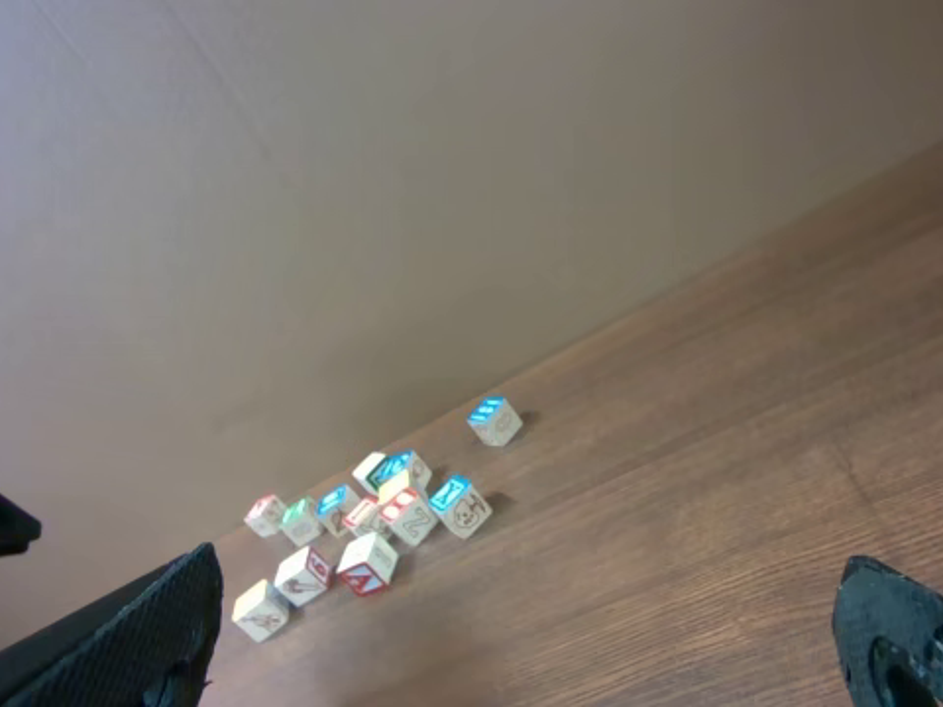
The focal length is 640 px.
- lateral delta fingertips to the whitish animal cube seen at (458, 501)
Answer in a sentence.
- Lining my fingers up with the whitish animal cube seen at (458, 501) takes a sideways move of 0.05 m to the left.
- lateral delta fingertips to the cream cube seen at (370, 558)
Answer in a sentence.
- Lining my fingers up with the cream cube seen at (370, 558) takes a sideways move of 0.12 m to the left.
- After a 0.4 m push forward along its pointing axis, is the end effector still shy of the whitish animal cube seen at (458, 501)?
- No.
